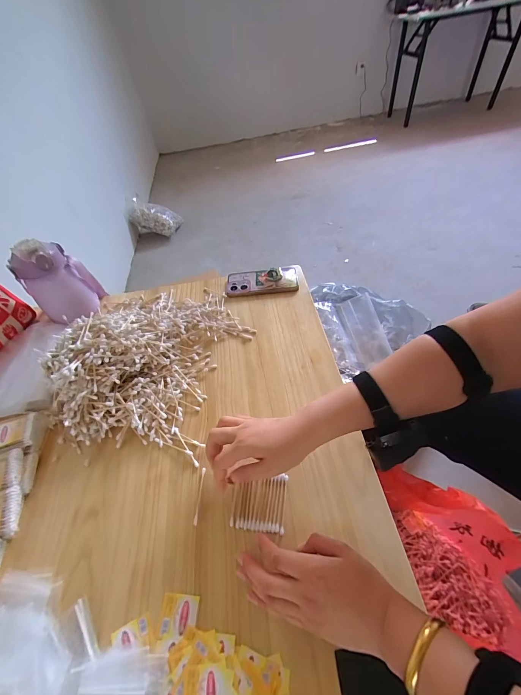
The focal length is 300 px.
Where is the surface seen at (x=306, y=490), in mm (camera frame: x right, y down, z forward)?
(61, 191, 399)

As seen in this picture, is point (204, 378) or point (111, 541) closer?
point (111, 541)

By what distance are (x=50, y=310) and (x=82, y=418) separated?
316mm

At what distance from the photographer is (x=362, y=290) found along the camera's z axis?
3.782 ft

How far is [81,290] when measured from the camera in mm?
632

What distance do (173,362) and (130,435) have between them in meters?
0.14

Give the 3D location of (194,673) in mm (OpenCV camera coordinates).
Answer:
(-67, 327, 299)

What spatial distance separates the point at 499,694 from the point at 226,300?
2.010 feet

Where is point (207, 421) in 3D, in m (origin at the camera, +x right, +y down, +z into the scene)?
(-0.085, 0.118, 0.473)

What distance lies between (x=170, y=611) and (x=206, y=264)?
1.68 meters

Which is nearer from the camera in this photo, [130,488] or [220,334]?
[130,488]

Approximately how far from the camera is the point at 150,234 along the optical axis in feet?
6.32

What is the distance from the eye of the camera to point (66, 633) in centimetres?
32.4

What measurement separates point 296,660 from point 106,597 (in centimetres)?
22.3

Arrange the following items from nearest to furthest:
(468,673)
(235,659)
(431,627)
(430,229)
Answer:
(468,673) → (431,627) → (235,659) → (430,229)

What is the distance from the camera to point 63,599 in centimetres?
34.6

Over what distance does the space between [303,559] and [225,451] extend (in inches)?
5.54

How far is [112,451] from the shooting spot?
460mm

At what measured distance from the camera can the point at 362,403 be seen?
0.34 meters

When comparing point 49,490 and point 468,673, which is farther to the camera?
point 49,490

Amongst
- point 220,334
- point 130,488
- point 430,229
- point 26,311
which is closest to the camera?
point 130,488

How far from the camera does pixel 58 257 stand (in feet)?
1.93

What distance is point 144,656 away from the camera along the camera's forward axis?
30.7 centimetres
